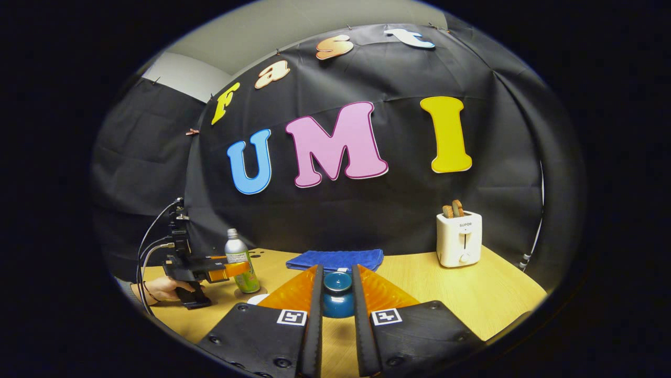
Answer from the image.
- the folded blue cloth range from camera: 641 mm.
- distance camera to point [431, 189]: 534 mm.
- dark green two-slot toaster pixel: Not in view.
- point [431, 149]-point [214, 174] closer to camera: Point [431, 149].
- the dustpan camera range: Not in this picture.
